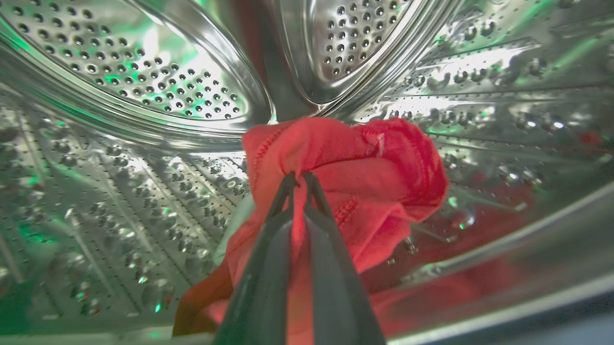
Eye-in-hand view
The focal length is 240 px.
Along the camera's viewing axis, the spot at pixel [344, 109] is 35.9 cm out.
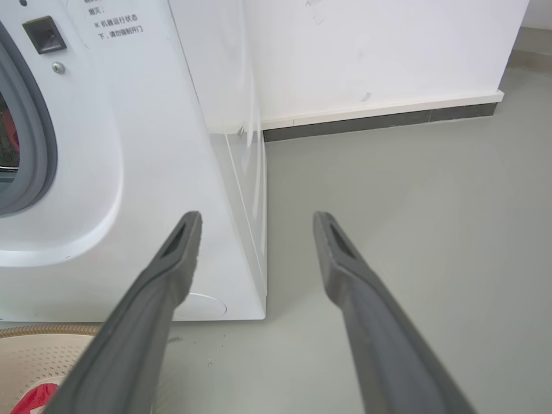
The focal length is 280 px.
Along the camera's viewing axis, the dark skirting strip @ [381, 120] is 86.5 cm out.
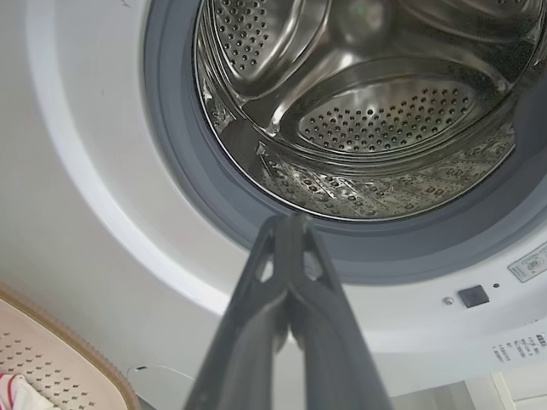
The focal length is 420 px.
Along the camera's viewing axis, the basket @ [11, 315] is 39.6 cm out.
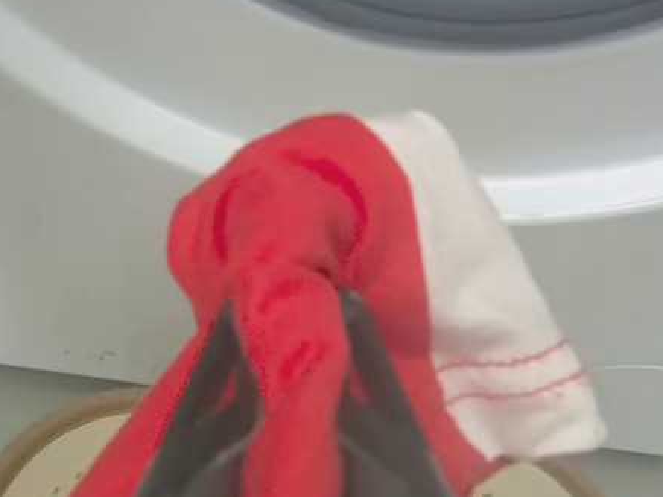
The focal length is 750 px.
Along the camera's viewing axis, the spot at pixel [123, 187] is 33.9 cm out.
